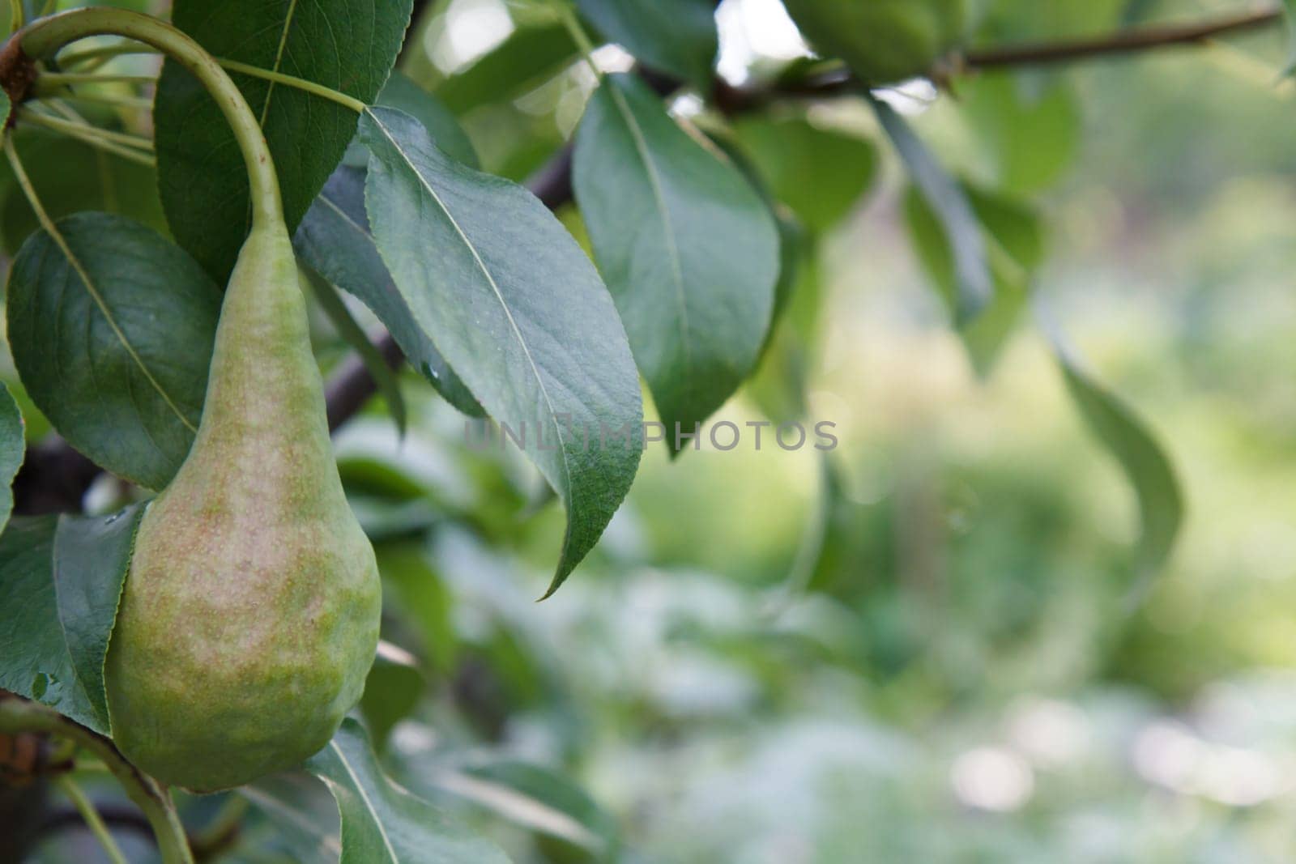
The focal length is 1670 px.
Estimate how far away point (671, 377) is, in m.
0.37
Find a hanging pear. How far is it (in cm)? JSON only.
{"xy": [245, 563], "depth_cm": 28.2}
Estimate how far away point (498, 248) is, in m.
0.30
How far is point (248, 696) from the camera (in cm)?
28.2
